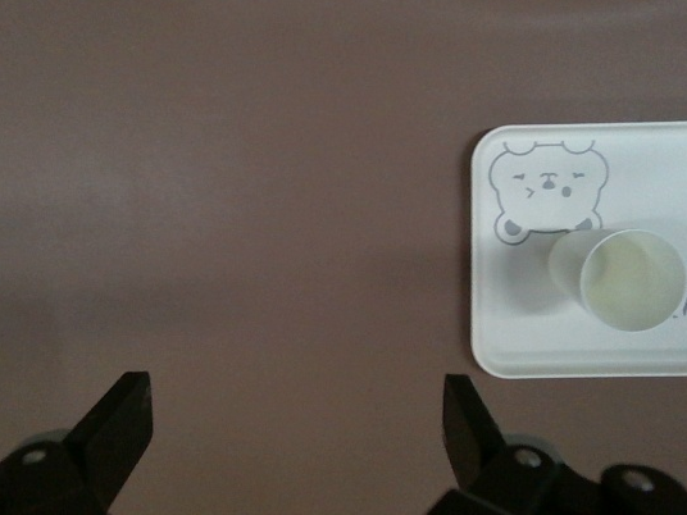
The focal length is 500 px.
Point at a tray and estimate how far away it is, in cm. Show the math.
Location: (547, 181)
Opposite edges: (603, 124), (603, 376)
Size in the image = 376 - 124 = 252 px
Actual size ≈ 22.2 cm
Distance from the camera = focal length · actual size / size in the image = 500 · 22.2 / 252 = 44.0 cm
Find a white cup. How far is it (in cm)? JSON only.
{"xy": [624, 274], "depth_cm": 42.3}
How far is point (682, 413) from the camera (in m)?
0.44
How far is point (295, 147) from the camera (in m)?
0.44
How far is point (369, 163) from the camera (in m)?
0.44
